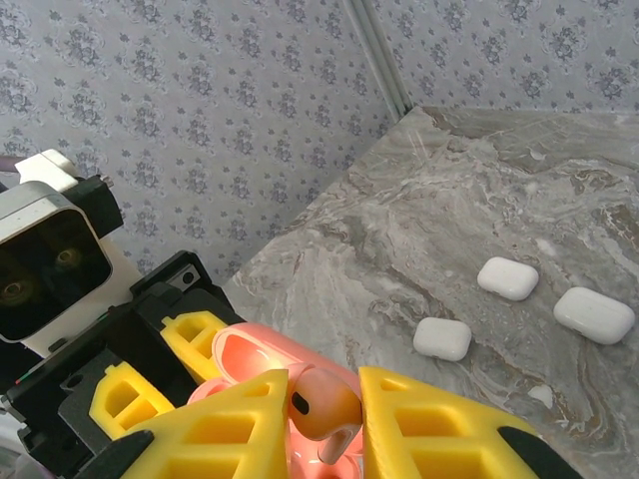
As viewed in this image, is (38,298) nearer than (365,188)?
Yes

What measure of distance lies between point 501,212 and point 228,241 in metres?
0.505

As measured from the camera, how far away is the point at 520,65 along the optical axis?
24.71 inches

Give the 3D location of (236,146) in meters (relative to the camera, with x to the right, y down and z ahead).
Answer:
(-0.160, -0.177, 0.736)

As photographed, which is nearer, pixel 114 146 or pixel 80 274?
pixel 80 274

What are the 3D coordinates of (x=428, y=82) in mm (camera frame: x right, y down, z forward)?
(225, -328, 808)

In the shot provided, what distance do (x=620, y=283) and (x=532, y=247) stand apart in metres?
0.096

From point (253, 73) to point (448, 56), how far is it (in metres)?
0.366

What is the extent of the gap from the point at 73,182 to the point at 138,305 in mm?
57

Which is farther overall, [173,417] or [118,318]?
[118,318]

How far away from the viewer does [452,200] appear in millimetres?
588

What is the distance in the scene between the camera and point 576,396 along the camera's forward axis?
1.106 ft

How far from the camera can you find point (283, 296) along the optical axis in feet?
2.046

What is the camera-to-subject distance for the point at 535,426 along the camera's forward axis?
0.337m

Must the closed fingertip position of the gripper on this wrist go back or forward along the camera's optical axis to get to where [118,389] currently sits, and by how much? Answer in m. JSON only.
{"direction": "forward", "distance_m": 0.047}

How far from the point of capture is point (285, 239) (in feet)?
2.411

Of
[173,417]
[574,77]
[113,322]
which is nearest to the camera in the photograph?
[173,417]

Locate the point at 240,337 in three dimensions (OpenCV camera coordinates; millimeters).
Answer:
(-25, 31, 123)

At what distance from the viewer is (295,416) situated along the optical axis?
0.087 meters

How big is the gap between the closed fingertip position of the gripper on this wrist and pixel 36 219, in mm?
104

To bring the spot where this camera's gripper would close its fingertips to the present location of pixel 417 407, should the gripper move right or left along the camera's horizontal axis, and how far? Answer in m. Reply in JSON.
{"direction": "right", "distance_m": 0.017}

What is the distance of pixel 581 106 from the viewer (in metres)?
0.600

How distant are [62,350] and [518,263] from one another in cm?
43.0

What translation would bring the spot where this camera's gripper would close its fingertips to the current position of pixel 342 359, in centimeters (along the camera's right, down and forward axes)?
(2.6, 11.4, 39.1)

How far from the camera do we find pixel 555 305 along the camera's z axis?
15.63 inches

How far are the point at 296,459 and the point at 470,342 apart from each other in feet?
1.163

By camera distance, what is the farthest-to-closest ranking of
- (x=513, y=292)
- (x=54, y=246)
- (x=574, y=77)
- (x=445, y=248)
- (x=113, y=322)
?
(x=574, y=77) > (x=445, y=248) > (x=513, y=292) > (x=113, y=322) > (x=54, y=246)
